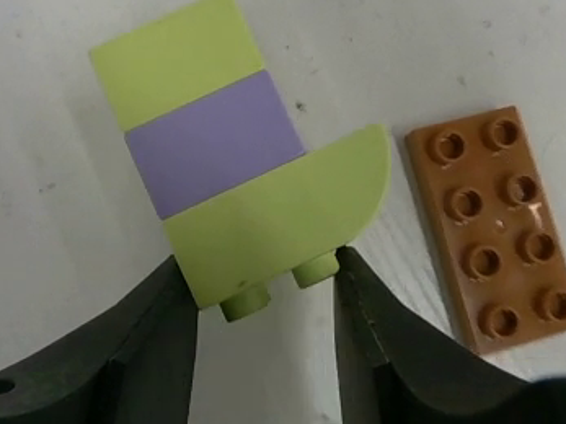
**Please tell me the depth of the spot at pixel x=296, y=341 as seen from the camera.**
175 millimeters

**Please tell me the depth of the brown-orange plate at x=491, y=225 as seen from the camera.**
173 millimeters

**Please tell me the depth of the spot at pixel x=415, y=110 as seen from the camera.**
186 millimeters

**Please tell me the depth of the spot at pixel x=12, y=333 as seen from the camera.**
170 millimeters

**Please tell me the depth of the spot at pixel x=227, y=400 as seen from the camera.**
172 millimeters

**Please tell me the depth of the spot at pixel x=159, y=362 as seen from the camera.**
103 millimeters

